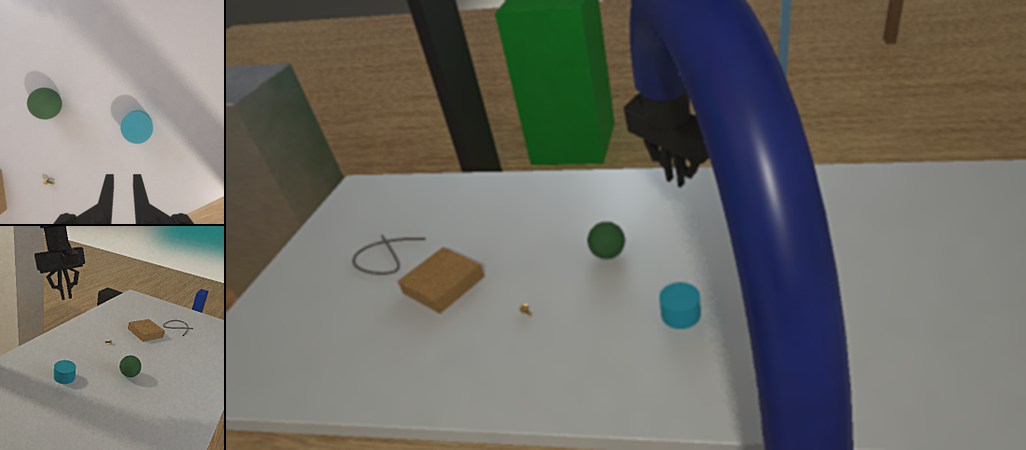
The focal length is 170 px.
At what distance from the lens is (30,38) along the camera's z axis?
381 millimetres

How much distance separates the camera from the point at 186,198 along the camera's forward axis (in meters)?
0.34

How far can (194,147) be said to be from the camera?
327 mm

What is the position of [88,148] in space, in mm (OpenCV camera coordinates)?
(-52, 80, 374)

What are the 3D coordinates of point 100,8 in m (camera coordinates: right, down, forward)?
(-0.023, -0.211, 0.343)

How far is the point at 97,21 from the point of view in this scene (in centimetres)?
34.7

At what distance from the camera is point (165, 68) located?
1.070ft

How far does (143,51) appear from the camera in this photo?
333 millimetres

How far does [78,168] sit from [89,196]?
70 millimetres

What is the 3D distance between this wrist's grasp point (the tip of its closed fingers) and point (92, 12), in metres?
0.35

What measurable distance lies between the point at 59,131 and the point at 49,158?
7.0cm

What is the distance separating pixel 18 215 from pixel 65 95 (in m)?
0.32

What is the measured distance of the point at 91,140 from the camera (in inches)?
14.62

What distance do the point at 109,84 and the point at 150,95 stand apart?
8.9cm

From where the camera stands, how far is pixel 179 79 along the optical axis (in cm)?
32.2

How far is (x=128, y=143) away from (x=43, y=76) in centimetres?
23.9

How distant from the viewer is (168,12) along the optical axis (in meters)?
0.32

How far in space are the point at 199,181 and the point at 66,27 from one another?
1.394 ft

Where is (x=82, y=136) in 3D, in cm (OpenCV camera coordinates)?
(-6.4, 5.5, 37.5)

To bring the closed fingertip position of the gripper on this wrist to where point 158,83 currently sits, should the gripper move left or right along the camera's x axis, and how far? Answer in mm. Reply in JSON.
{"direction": "right", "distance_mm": 86}
